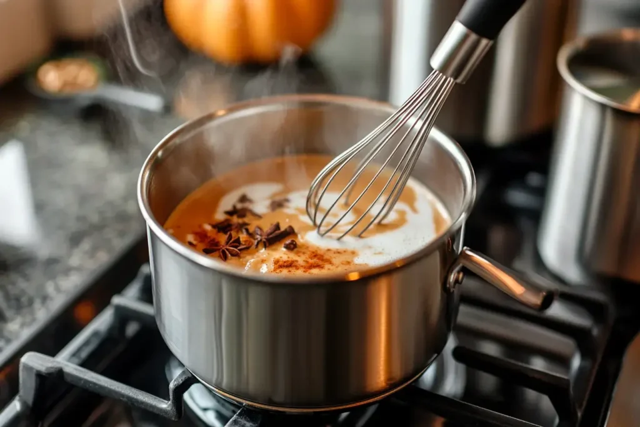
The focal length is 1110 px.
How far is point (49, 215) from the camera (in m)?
0.786
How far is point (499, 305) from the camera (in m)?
0.676
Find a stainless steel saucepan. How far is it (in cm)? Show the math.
Pixel: (308, 312)
Edges: (138, 197), (541, 309)
Apparent size = sqrt((541 - 138)^2 + (309 - 197)^2) = 418 px
Real size ≈ 21.4 cm
Depth = focal length * real size / apparent size = 1110 * 21.4 / 418 = 56.8 cm
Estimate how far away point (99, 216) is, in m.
0.791
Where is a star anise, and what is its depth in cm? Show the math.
Pixel: (227, 247)
Edges: (203, 251), (247, 244)
Apparent size = sqrt((247 - 203)^2 + (251 - 244)^2) = 45 px
Real size ≈ 2.6 cm
Depth = focal length * real size / apparent size = 1110 * 2.6 / 45 = 64.1 cm
